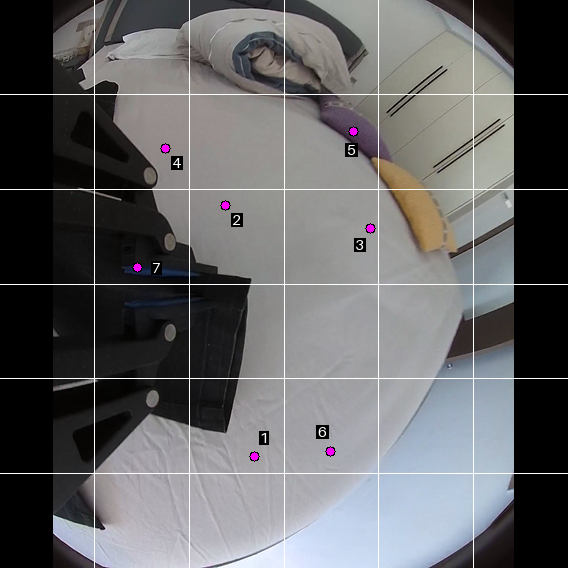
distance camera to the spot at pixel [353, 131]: 637mm
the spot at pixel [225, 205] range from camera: 311mm
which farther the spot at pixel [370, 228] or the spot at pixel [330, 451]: the spot at pixel [370, 228]
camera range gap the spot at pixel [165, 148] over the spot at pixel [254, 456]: 115mm
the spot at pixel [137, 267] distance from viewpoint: 66mm
